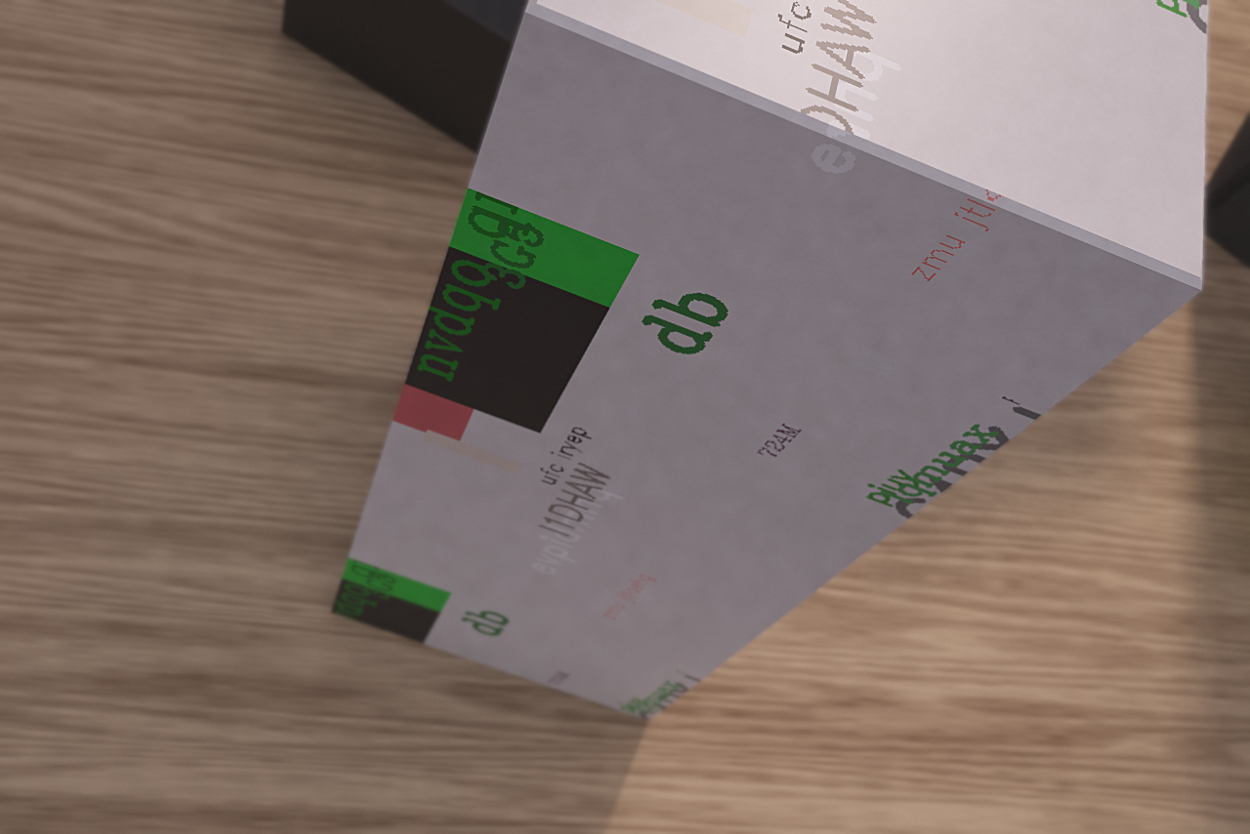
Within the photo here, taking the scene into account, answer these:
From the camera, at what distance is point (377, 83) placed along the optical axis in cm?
34.6

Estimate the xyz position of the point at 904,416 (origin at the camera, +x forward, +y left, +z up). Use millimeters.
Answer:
(169, -35, 0)

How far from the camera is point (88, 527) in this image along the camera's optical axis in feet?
0.916

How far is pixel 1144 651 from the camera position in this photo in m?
0.343

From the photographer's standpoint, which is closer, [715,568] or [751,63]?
[751,63]

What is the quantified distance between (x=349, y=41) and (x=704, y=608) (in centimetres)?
18.5

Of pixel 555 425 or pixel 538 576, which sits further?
pixel 538 576

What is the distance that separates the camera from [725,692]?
30.5cm

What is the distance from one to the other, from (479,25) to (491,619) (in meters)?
0.140

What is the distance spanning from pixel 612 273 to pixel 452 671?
6.03 inches

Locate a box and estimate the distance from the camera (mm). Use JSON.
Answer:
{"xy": [763, 309], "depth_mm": 157}

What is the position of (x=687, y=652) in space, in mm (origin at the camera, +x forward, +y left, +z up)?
(256, -12, -45)

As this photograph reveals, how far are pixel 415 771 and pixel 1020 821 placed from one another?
0.142 metres

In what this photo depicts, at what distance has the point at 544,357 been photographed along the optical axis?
178 millimetres

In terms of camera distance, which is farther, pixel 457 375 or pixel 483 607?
pixel 483 607

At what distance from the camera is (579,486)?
0.207 m

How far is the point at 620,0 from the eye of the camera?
129 mm

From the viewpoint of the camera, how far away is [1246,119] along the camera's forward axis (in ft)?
1.462
